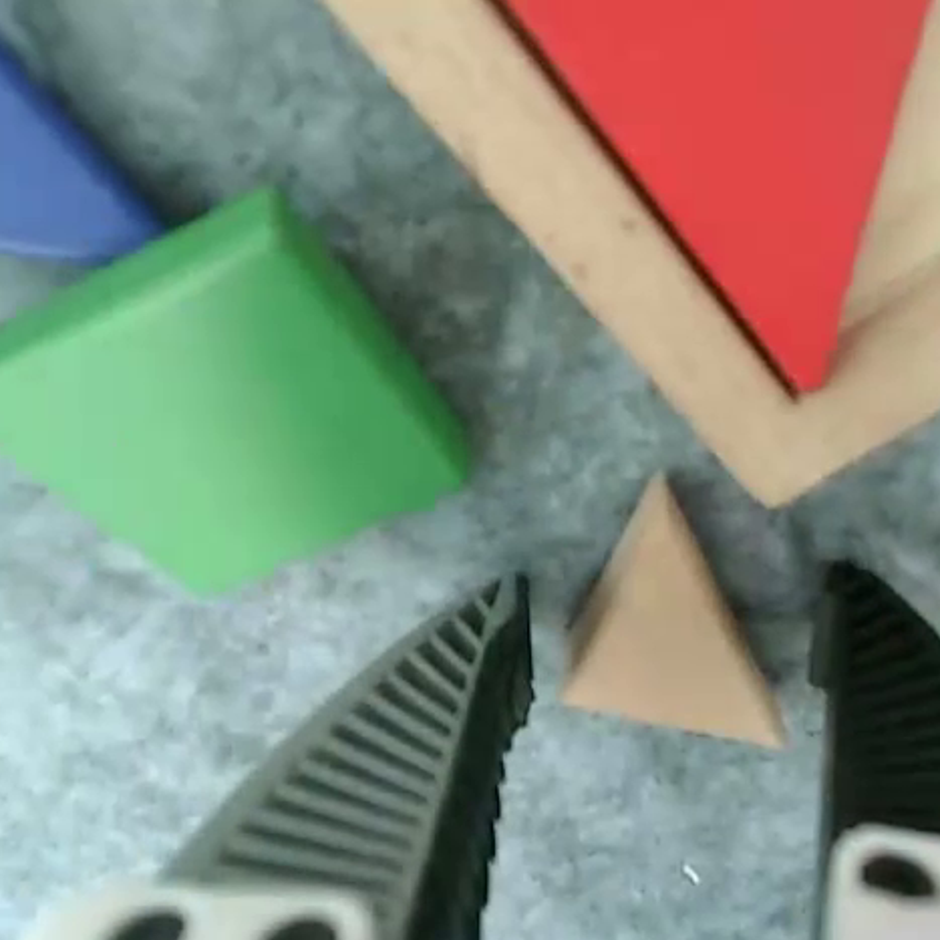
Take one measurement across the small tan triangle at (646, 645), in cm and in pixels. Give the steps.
True span ≈ 2.2 cm
Opposite edges: (564, 687), (726, 606)
Span in the image = √((726 - 564)² + (687 - 606)²) = 181 px
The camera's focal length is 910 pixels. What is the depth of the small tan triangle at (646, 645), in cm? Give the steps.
Distance = focal length × true span / span in the image = 910 × 2.2 / 181 = 11.1 cm
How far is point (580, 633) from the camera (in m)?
0.113
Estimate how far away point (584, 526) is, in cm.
11.1
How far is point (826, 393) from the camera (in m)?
0.091
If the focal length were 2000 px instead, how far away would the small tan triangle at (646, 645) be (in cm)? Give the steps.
Distance = focal length × true span / span in the image = 2000 × 2.2 / 181 = 24.3 cm
